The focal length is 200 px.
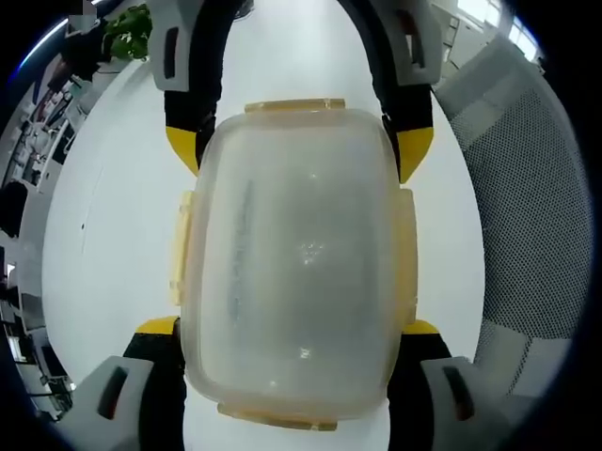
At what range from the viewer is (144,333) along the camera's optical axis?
6.1 centimetres

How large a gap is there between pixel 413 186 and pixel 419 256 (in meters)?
0.063

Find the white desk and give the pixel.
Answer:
(113, 216)

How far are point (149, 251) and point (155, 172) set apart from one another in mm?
102

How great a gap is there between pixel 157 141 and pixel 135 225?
0.126 metres

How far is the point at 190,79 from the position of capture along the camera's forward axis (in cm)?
6.4

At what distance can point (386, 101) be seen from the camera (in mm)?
70

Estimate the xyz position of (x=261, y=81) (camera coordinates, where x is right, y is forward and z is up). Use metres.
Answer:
(-0.046, 0.217, 0.199)

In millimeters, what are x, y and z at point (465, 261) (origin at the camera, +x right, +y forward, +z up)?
(157, 132, -32)

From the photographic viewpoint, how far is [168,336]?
0.064 m

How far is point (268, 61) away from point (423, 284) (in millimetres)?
356

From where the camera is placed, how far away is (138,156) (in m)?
0.220

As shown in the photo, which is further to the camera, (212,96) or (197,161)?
(197,161)

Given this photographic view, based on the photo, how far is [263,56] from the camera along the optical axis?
0.239 m

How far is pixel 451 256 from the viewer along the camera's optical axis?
13.6 centimetres

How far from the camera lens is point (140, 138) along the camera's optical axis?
0.232 metres

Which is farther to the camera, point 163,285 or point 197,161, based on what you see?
point 163,285

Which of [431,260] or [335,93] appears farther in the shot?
[335,93]
